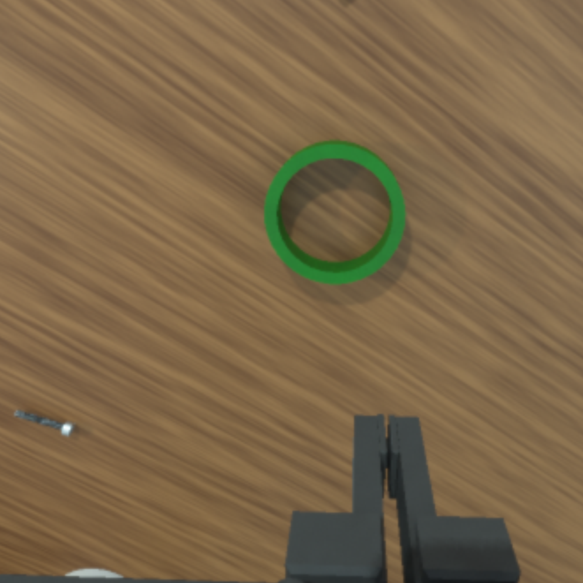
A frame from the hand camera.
forward gap from the jaw tips along the gripper's pointing direction to the roll of tape at pixel [326, 266]	25.3 centimetres
TCP vertical move in camera frame for the spot at pixel [312, 499]	down
remaining gripper advance to the bolt at pixel [44, 421]	25.3 centimetres
jaw tips to the spot at pixel [312, 499] forward along the gripper's axis	26.3 centimetres
the roll of tape at pixel [326, 266] sideways correction	left 2.7 centimetres
L/R offset from the fingertips to the bolt at pixel [44, 421]	left 25.6 centimetres
